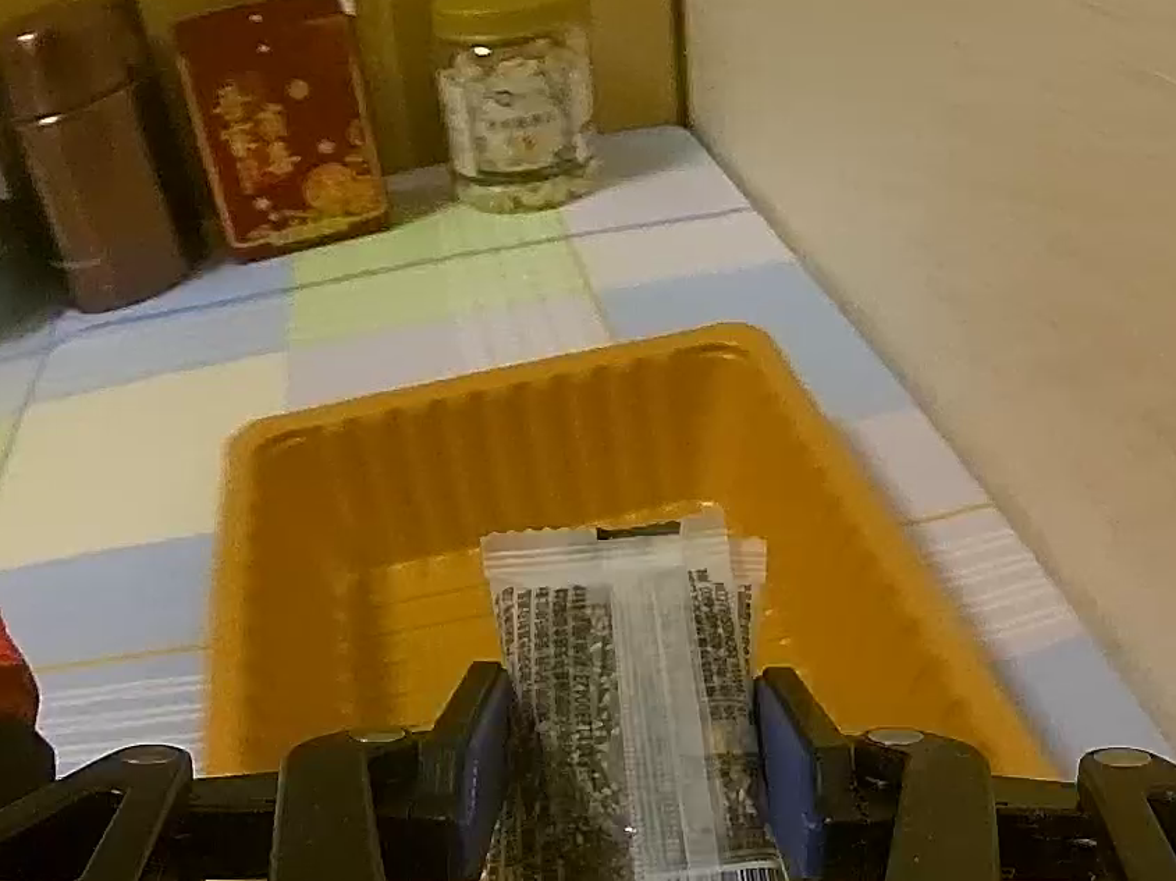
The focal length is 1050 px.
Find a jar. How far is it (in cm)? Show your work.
Pixel: (514, 99)
Edge pixels: (439, 101), (590, 82)
Size in the image = √((590 - 439)² + (101 - 82)²) = 152 px
True size ≈ 9.5 cm
Depth = focal length · true size / size in the image = 1050 · 9.5 / 152 = 65.6 cm
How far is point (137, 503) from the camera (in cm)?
46.2
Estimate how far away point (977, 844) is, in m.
0.075
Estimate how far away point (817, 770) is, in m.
0.104
